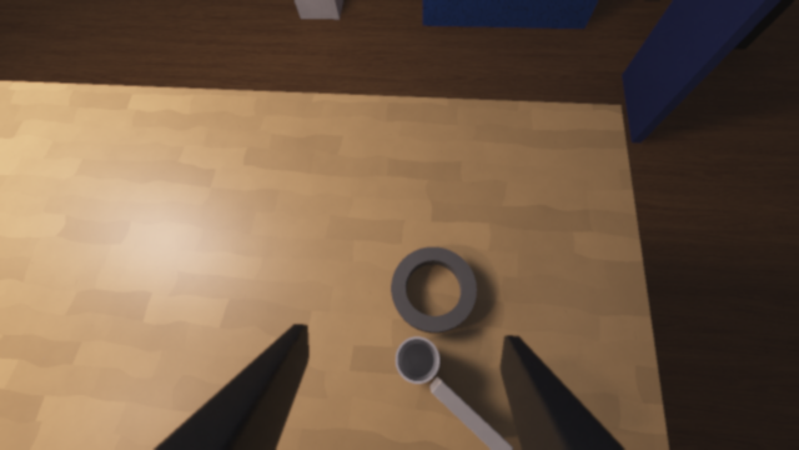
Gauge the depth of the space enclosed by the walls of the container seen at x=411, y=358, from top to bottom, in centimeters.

4.9

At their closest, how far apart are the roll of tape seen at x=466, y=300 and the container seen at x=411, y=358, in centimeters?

1.2

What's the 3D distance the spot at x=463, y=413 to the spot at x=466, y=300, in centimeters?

15.4

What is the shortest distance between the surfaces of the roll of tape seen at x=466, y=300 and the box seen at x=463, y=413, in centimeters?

5.5

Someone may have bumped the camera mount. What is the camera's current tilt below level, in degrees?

69

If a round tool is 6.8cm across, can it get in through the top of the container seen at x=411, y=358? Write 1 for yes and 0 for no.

0

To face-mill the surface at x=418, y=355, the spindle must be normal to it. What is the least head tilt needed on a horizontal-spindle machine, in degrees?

90

